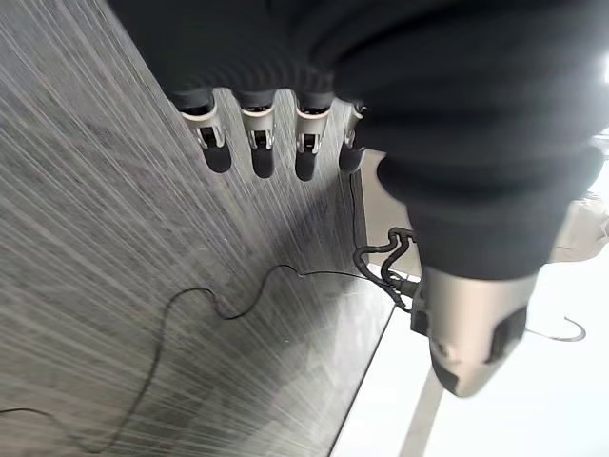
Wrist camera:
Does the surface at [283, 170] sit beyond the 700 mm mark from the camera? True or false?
true
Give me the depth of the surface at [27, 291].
Its depth is about 55.2 cm.
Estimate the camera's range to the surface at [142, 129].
Around 64.8 cm.
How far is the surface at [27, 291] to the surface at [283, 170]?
That's roughly 79.8 cm.
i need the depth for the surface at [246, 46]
6.6 cm or so.
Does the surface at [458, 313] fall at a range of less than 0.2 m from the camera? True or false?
true
